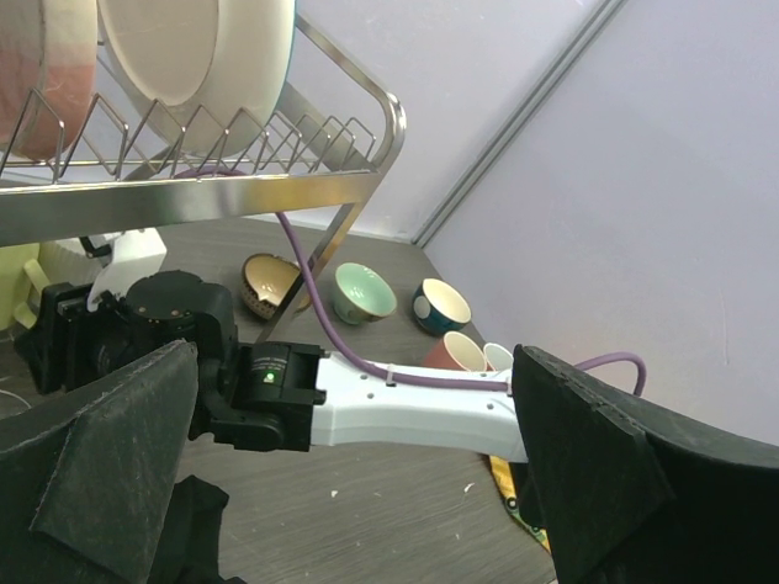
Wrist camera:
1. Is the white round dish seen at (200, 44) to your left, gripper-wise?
yep
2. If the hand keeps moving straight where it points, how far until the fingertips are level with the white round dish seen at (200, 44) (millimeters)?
224 mm
